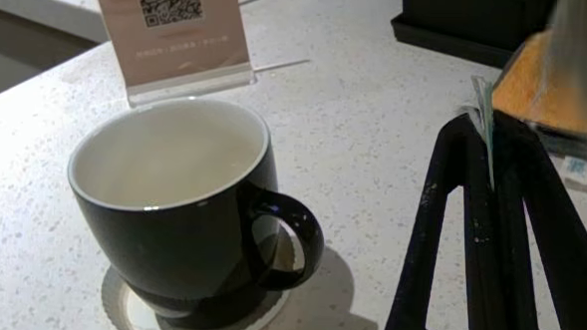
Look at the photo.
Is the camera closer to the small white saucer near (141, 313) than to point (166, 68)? yep
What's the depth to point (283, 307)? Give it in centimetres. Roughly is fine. ~36 centimetres
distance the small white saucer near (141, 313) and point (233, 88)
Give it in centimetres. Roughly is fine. ~23 centimetres
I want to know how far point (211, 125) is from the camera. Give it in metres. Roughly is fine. ~0.35 metres
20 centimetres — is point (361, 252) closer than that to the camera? nope
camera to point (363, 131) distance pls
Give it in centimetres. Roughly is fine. ~48 centimetres
